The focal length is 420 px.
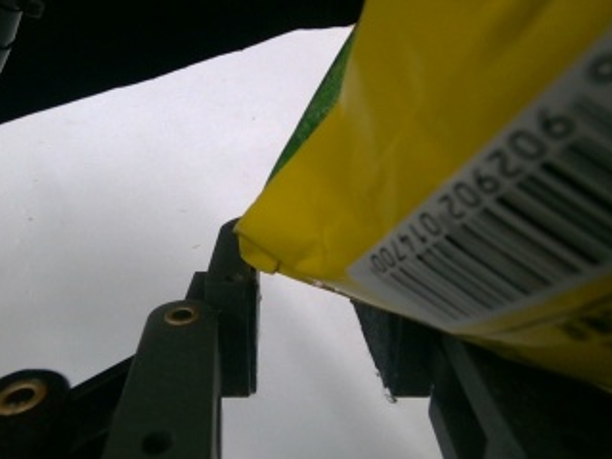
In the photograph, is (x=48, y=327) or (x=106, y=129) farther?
(x=106, y=129)

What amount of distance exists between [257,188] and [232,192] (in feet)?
0.057

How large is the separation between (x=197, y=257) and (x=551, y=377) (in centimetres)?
20.8

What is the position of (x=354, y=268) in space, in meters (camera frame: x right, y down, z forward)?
(0.007, 0.006, 0.065)

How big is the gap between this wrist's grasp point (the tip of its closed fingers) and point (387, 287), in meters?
0.050

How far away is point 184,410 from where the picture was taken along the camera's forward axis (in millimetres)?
53

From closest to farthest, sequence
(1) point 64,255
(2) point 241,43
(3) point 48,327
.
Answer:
(3) point 48,327, (1) point 64,255, (2) point 241,43

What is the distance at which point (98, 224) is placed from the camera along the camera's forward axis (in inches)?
10.19

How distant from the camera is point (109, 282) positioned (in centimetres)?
23.1

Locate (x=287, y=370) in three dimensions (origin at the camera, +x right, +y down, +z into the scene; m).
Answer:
(-0.009, 0.068, 0.202)

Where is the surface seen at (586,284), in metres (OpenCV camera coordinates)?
(0.030, 0.006, 0.047)

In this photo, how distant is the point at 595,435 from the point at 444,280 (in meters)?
0.026

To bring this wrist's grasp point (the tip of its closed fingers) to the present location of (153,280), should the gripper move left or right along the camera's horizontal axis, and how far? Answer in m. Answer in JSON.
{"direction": "left", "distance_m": 0.088}

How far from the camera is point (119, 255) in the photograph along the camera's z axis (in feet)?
0.800

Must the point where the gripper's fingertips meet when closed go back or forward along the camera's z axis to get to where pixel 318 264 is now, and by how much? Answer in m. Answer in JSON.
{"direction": "back", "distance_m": 0.043}

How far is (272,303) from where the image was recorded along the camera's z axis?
0.744 ft

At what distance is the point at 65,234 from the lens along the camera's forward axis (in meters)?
0.253

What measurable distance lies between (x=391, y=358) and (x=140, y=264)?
0.643 feet

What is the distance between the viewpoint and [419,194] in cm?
5.0

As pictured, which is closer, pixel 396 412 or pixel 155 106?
pixel 396 412

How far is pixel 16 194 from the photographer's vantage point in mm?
275

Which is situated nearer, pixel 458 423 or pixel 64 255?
pixel 458 423

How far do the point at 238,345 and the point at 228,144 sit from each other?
0.259m

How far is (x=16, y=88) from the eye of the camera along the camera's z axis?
35.1 cm

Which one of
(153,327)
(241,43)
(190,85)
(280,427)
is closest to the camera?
(153,327)

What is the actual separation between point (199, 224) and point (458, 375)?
0.215 metres

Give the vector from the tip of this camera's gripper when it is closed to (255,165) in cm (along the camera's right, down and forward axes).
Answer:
(-3.8, -5.3, 18.9)
